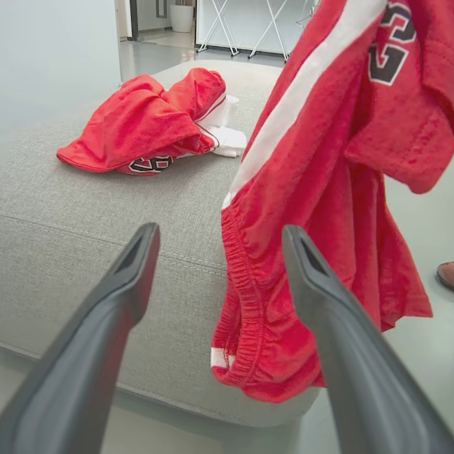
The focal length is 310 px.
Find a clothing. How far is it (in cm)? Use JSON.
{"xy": [152, 125], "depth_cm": 31.2}
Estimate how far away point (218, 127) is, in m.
0.408
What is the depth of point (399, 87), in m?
0.156
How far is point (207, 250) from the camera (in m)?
0.298
